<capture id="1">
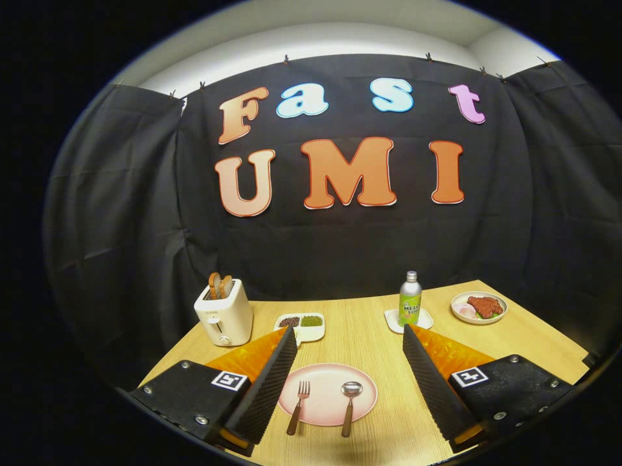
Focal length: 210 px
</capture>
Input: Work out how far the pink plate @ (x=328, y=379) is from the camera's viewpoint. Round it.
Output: 14 in
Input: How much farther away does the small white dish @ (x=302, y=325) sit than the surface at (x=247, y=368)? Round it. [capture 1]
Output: 20 in
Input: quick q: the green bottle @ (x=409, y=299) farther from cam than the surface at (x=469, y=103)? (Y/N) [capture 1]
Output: N
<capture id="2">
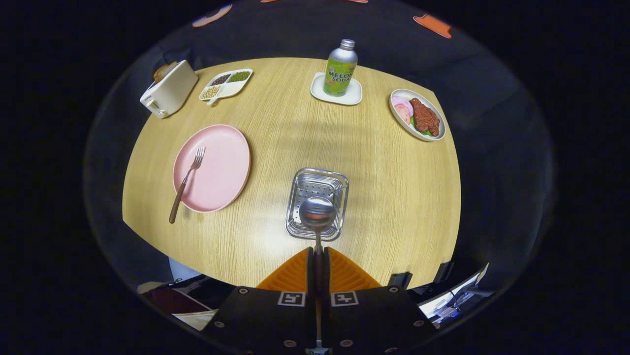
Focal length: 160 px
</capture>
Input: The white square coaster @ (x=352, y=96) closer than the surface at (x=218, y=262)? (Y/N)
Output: N
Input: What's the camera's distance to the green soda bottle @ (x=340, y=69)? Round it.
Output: 10 in
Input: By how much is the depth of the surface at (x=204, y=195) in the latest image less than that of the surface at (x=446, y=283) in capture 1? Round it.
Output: 19 in
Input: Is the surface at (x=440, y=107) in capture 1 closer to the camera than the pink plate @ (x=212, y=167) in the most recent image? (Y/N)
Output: N
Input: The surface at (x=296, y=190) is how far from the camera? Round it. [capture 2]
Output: 11 in
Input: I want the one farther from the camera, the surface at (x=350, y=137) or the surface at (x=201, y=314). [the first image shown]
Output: the surface at (x=350, y=137)
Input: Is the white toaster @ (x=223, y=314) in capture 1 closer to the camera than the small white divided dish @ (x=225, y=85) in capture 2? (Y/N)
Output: N
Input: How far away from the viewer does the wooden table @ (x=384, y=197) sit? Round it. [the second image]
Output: 12 in
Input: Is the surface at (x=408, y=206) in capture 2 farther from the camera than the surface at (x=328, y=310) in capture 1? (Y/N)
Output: N
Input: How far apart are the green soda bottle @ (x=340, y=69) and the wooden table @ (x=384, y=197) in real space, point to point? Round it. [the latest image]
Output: 12 in
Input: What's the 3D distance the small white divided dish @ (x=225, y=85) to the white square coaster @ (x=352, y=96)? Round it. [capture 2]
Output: 14 in
